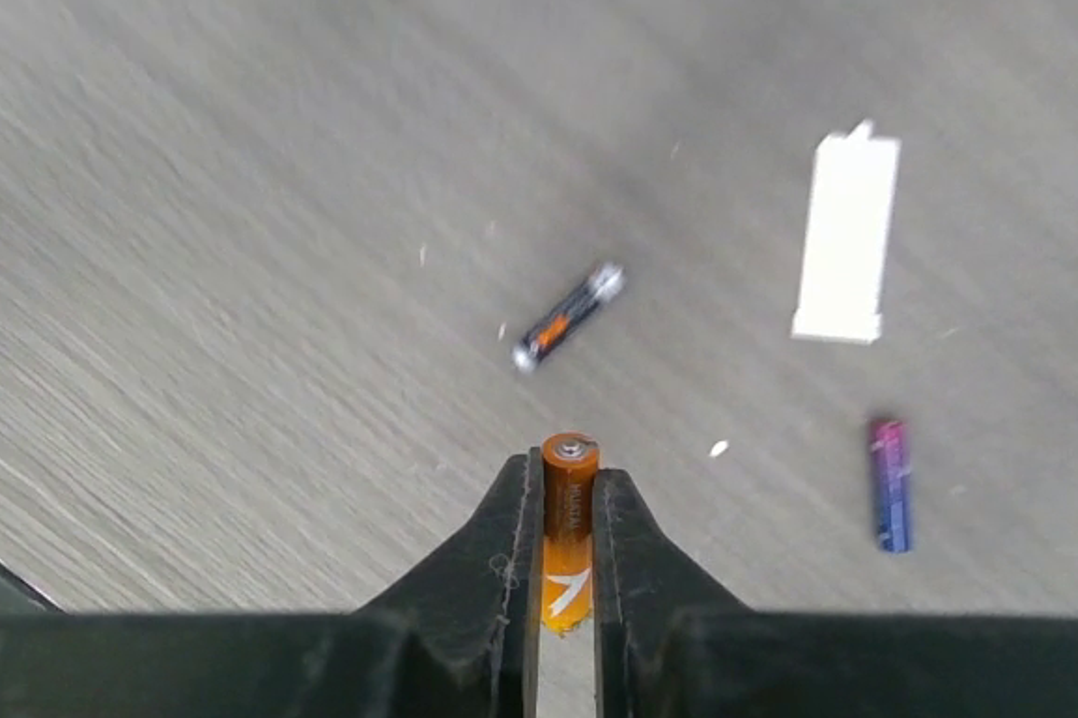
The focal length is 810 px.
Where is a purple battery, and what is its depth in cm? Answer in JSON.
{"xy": [892, 462], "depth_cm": 26.0}
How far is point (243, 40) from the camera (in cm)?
24.7
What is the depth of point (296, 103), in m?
0.25
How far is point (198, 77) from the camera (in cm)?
24.8
